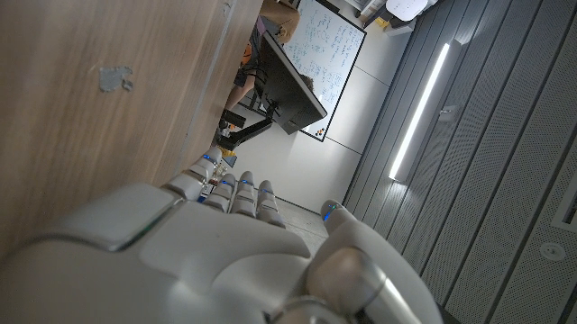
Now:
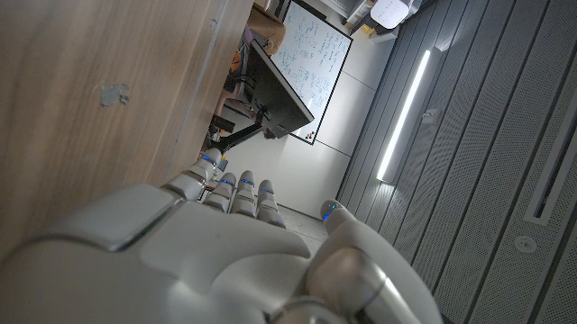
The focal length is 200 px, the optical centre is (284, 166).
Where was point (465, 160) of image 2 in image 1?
[486, 160]
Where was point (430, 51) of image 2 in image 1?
[449, 45]
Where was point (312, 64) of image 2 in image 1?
[323, 58]
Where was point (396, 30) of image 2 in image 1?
[412, 22]
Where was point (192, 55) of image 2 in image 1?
[204, 41]
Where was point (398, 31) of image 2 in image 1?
[414, 23]
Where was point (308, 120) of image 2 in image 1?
[321, 115]
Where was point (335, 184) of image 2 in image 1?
[345, 183]
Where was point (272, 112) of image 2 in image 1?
[283, 108]
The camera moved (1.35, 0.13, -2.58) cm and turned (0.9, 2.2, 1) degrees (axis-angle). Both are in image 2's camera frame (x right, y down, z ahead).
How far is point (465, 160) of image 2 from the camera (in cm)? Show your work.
Same point in image 1: (486, 160)
Lens distortion: small
Without the rotation = (486, 160) rotated by (-0.9, -2.2, -1) degrees = (471, 160)
Parallax in x = 471 − 465 = 6 px, too small to triangulate
Depth ≈ 139.5 cm
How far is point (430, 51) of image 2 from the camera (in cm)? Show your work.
Same point in image 1: (449, 45)
Lens distortion: small, but non-square pixels can throw off triangulation
Depth ≈ 185.5 cm
